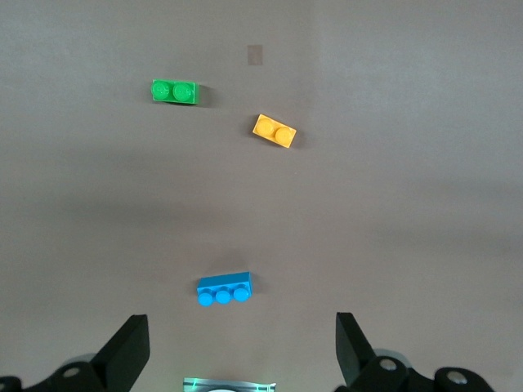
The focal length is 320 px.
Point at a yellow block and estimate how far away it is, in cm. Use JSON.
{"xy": [267, 128], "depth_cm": 48.1}
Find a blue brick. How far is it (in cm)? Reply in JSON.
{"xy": [221, 289], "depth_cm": 55.5}
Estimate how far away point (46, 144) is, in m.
0.53
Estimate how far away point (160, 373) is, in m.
0.66
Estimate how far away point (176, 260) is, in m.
0.59
